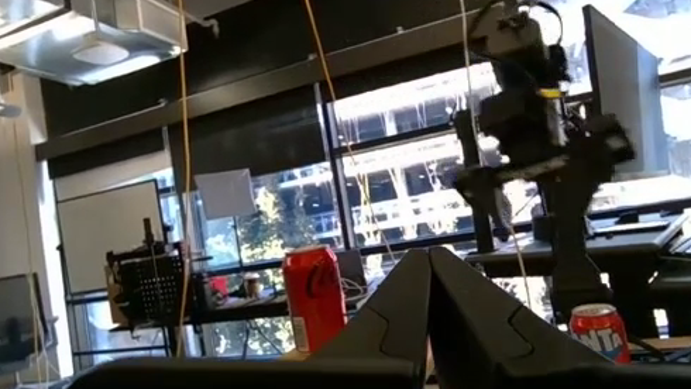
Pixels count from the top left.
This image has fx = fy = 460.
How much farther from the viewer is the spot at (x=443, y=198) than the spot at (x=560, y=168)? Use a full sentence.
Taking the spot at (x=560, y=168) as the reference, the spot at (x=443, y=198) is farther away by 2.78 m.

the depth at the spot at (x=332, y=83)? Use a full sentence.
The camera sees the spot at (x=332, y=83) at a depth of 3.43 m.

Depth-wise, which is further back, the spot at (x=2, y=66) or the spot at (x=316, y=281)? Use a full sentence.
Of the spot at (x=2, y=66) and the spot at (x=316, y=281), the one with the larger depth is the spot at (x=2, y=66).

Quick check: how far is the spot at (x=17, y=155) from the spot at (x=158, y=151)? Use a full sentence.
The Euclidean distance from the spot at (x=17, y=155) to the spot at (x=158, y=151) measures 1.18 m.

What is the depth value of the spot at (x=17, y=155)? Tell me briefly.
The spot at (x=17, y=155) is at a depth of 3.89 m.

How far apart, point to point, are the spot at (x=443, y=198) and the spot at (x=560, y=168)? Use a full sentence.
distance from the spot at (x=443, y=198) to the spot at (x=560, y=168) is roughly 2.82 m

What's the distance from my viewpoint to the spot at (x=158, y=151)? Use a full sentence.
From where the picture was taken, the spot at (x=158, y=151) is about 3.83 m away.

